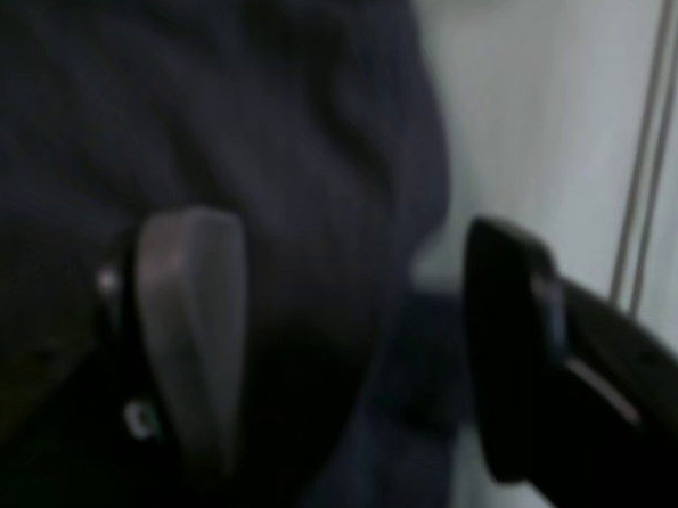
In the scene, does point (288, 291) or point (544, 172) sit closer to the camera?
point (288, 291)

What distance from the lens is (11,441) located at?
65mm

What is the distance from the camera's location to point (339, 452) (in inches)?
6.05

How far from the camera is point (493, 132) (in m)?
0.197

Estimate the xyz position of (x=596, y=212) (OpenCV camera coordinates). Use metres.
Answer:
(0.080, -0.012, 0.193)

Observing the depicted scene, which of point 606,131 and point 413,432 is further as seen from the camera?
point 606,131

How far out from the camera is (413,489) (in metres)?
0.154

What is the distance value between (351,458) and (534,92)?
0.126 meters

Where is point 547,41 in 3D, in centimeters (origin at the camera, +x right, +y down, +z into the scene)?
(6.6, -6.7, 20.4)

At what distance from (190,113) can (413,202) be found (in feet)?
0.212

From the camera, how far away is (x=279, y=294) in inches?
6.22

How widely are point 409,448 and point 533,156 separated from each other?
99mm

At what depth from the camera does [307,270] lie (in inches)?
6.26

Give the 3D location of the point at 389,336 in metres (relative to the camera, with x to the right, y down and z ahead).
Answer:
(0.013, 0.021, 0.158)

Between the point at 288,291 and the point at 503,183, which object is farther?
the point at 503,183

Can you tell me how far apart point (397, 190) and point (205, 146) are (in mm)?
52

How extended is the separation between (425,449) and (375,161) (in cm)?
7.7

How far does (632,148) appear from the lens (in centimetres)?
19.8

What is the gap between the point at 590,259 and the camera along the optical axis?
190 millimetres

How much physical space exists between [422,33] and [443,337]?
9.8cm

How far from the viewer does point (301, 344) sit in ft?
0.514
